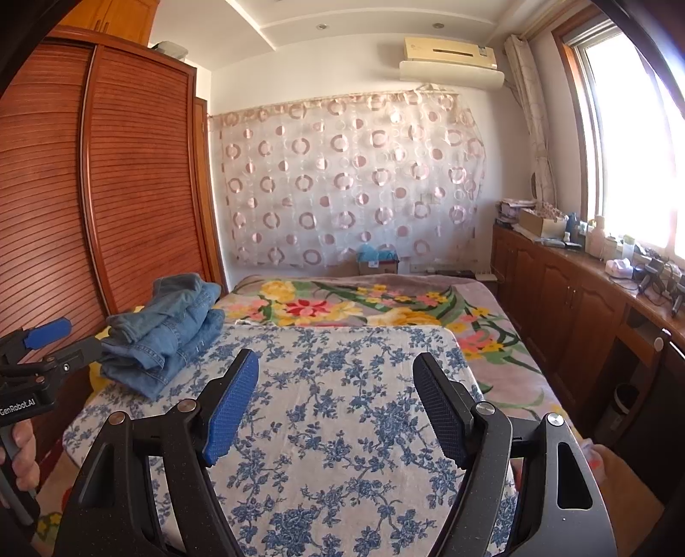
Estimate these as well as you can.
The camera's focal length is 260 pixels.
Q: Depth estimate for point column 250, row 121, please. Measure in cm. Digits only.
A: 192
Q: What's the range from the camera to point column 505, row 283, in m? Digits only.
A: 1.78
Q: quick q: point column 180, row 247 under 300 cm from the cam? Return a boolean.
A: true
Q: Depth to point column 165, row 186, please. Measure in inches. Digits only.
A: 40
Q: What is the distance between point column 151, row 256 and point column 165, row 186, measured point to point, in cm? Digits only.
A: 35
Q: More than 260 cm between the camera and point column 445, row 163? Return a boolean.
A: false
